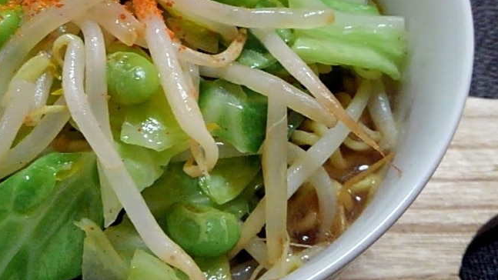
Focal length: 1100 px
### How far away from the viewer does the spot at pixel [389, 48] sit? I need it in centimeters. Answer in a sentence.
The camera is separated from the spot at pixel [389, 48] by 21.5 cm.

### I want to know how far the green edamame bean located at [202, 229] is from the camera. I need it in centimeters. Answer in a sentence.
The camera's distance to the green edamame bean located at [202, 229] comes out to 19.0 cm.

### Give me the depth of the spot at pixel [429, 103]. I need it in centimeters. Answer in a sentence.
Judging by eye, the spot at pixel [429, 103] is 20.0 cm from the camera.

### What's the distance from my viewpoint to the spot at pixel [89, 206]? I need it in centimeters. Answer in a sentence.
The camera's distance to the spot at pixel [89, 206] comes out to 19.4 cm.

